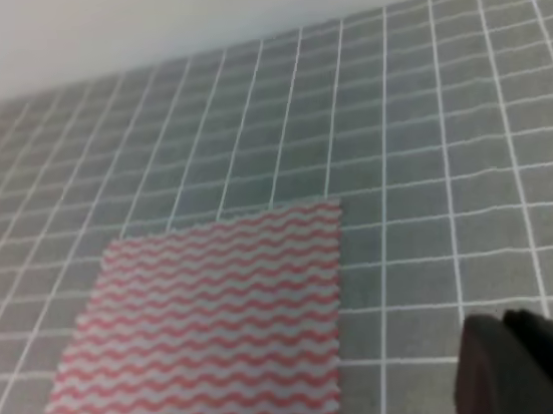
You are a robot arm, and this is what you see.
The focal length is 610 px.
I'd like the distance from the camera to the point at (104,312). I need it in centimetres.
48.0 centimetres from the camera.

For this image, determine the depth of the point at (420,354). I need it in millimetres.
Depth: 365 millimetres.

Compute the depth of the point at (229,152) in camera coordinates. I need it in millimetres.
The depth is 581 millimetres.

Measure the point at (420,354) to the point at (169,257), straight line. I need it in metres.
Roughly 0.227 metres.

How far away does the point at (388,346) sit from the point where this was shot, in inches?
Somewhere near 14.8 inches.

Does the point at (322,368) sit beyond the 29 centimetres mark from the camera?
yes

